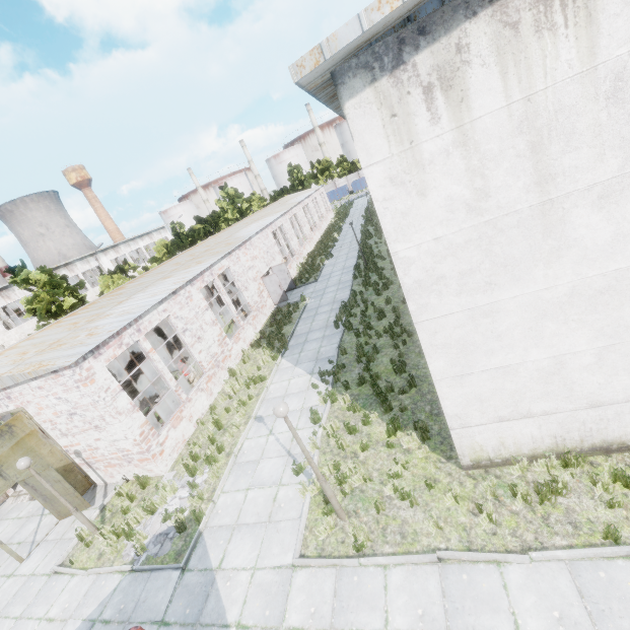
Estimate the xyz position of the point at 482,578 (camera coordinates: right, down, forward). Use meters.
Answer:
(2.84, 4.47, 5.51)

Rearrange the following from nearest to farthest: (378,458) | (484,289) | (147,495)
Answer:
(484,289)
(378,458)
(147,495)

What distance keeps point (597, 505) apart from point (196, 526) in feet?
30.1

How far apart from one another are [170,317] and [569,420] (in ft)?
44.4

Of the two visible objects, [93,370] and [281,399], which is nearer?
[93,370]

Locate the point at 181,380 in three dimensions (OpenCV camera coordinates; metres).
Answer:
(-6.12, 3.00, 14.88)

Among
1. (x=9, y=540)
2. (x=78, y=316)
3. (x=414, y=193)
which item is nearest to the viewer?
(x=414, y=193)

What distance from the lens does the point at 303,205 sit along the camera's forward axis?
37877 mm

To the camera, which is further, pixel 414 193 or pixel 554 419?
pixel 554 419

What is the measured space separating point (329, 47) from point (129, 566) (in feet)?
38.9

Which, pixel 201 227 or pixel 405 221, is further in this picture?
pixel 201 227

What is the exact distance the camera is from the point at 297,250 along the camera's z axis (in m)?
31.4

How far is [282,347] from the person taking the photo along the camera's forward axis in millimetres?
16267

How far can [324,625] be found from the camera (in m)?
5.85

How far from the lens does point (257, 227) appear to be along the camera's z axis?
2558cm

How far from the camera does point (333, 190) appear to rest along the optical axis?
74329mm

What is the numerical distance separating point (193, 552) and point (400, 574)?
5.30m

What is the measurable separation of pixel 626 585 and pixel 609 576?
0.19 m

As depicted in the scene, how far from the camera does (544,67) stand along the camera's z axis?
3939mm

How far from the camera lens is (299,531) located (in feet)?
24.4

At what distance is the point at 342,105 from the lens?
14.7ft

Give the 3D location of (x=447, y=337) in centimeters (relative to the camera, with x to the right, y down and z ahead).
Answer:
(239, 40, 582)

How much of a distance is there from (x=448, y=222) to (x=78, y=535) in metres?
13.5
